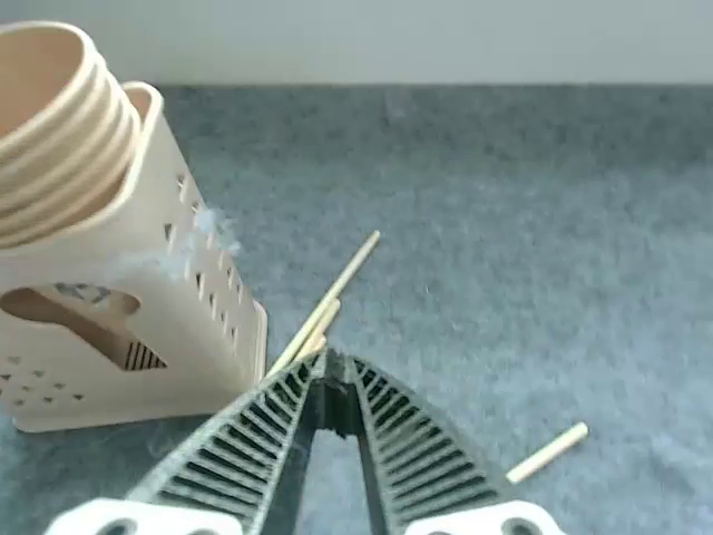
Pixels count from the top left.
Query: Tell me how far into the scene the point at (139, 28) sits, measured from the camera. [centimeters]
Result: About 43.5 centimeters.
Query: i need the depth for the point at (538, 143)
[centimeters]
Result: About 37.8 centimeters.
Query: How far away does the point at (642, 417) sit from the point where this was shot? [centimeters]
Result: About 24.9 centimeters.
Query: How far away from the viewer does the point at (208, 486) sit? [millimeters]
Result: About 83 millimeters.
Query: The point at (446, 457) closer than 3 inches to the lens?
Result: No.
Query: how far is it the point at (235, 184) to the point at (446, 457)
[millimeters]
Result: About 325 millimeters.
